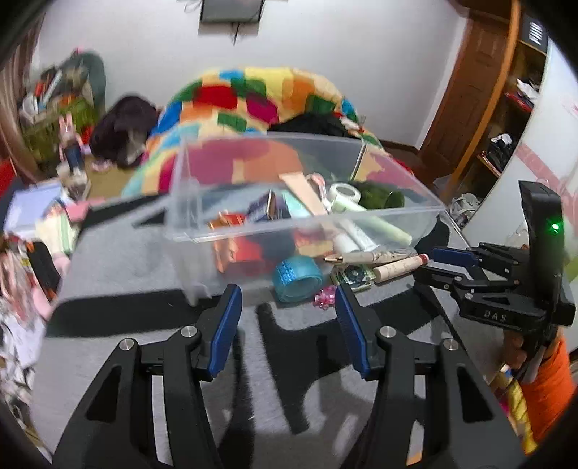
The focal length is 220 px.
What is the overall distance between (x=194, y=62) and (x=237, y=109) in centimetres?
104.6

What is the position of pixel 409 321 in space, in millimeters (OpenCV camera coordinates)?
(111, 82, 173)

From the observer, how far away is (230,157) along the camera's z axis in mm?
248

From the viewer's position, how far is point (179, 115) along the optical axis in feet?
1.94

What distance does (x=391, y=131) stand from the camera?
6.561 ft

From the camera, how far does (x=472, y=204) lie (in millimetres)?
1209

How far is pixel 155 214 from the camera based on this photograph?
21.1 centimetres

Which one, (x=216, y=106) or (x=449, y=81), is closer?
(x=216, y=106)

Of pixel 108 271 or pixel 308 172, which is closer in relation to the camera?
pixel 108 271

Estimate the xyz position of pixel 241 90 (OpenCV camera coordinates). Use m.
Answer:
(-0.174, -0.522, 0.679)

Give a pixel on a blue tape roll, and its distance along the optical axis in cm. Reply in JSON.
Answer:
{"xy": [298, 280], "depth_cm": 15.7}

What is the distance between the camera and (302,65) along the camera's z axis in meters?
1.35

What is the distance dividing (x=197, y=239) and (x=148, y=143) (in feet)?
2.32

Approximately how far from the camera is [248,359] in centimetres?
13.6

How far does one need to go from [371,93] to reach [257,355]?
7.047 feet

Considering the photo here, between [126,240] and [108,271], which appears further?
[126,240]

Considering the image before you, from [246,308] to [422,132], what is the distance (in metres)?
2.70

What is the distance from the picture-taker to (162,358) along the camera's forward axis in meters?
0.06
